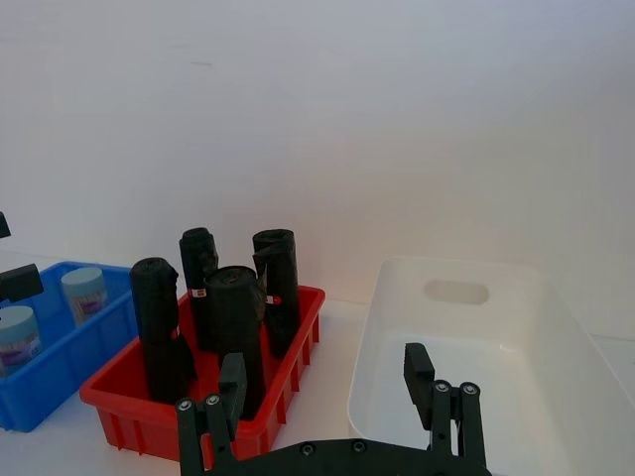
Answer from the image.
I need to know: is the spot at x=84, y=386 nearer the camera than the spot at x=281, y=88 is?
Yes.

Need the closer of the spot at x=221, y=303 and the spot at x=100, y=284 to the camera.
spot at x=221, y=303

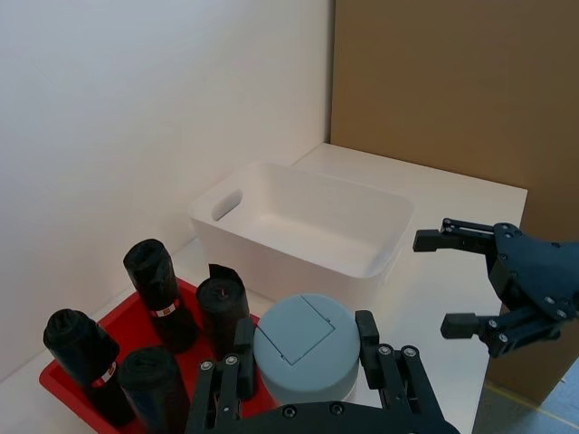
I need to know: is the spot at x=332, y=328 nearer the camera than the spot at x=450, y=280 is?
Yes.

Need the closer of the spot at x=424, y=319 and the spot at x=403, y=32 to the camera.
spot at x=424, y=319

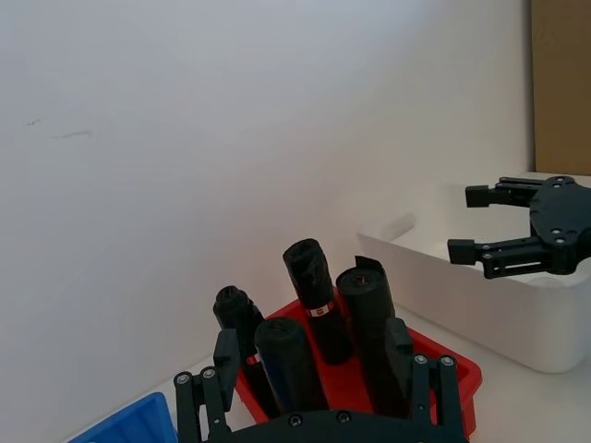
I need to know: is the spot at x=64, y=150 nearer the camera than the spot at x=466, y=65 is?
Yes.

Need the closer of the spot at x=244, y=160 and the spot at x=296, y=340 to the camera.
spot at x=296, y=340

